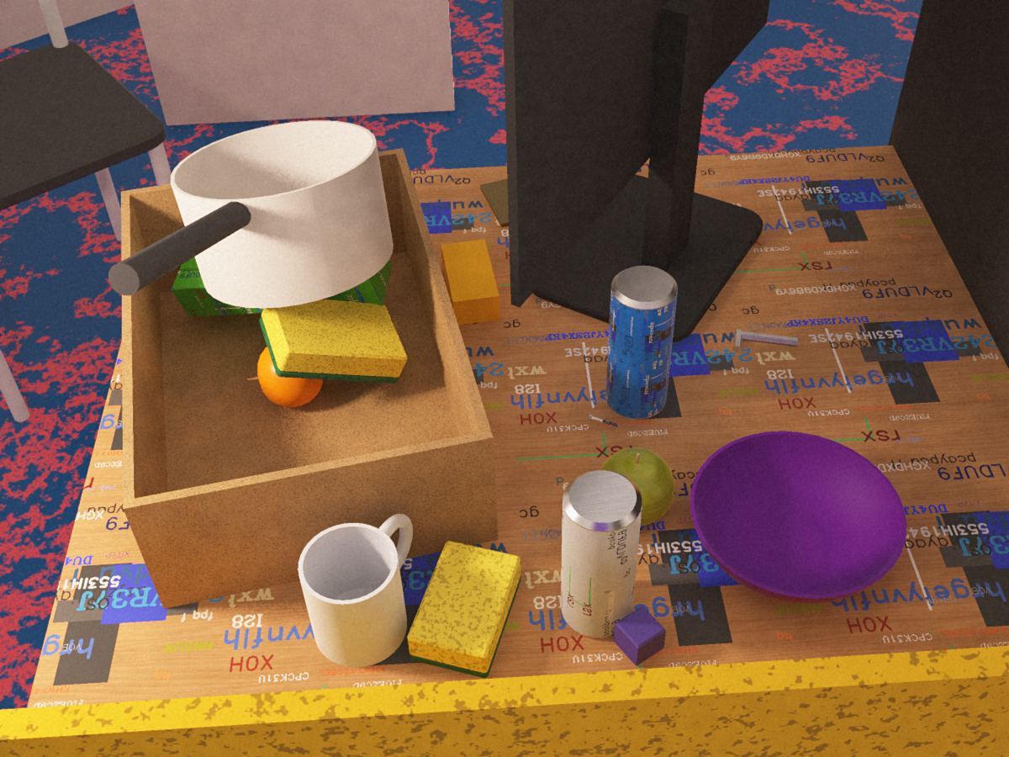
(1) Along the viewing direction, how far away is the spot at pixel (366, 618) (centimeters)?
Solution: 80.5 centimeters.
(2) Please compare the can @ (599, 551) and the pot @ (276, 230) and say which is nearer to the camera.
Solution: The can.
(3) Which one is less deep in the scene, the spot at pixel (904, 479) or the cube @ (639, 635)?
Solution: The cube @ (639, 635).
